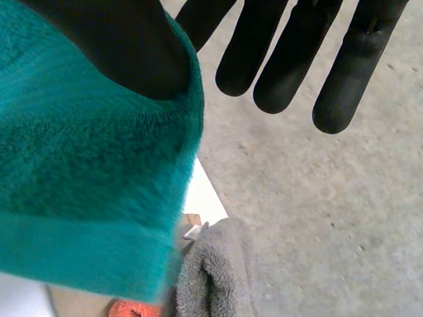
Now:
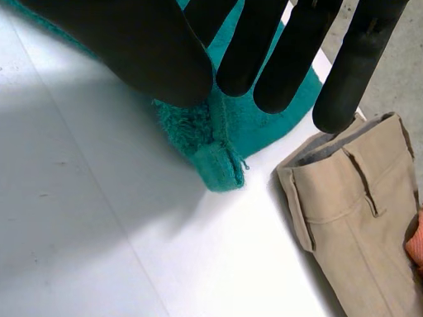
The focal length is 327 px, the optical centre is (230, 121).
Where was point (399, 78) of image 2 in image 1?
[222, 131]
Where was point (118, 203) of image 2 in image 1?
out of view
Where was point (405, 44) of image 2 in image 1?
[226, 106]
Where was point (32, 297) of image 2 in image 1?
out of view
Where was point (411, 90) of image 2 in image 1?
[230, 141]
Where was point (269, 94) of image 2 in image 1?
moved
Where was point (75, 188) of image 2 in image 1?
out of view
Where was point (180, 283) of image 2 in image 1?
out of view
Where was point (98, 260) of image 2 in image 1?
out of view
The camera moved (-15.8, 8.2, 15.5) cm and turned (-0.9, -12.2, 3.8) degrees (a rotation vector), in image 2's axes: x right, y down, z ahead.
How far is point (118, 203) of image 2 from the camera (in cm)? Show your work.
In image 1: out of view, so can't triangulate
Depth by eye ≈ 14.4 cm
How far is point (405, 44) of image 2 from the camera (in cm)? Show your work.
In image 1: (226, 106)
Lens distortion: small
Corrected for the turn = (226, 106) rotated by (0.9, 12.2, -3.8) degrees = (295, 98)
Shift in x = 295 − 405 = -110 px
Pixels from centre = 295 − 230 = 65 px
Depth = (focal length × move right − pixels from centre × move ahead) / shift = (327 × (-15.8) − 65 × 15.5) / (-110) = (-5166.6 − 1007.5) / (-110) = -6174.1 / (-110) = 56.1 cm
